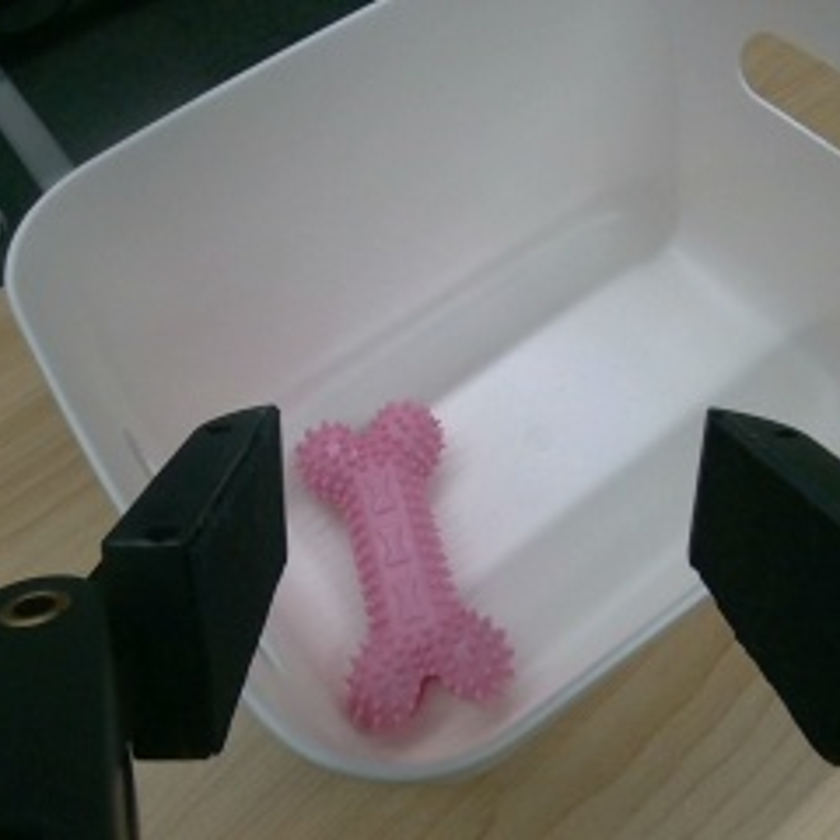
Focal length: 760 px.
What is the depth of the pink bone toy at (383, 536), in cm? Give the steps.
Physical size: about 10.2 cm
Edge pixels: (349, 425), (432, 693)
Apparent size = sqrt((432 - 349)^2 + (693 - 425)^2) = 281 px
Depth = focal length * physical size / apparent size = 760 * 10.2 / 281 = 27.6 cm
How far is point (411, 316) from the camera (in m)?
0.335
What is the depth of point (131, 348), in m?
0.244
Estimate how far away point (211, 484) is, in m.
0.081
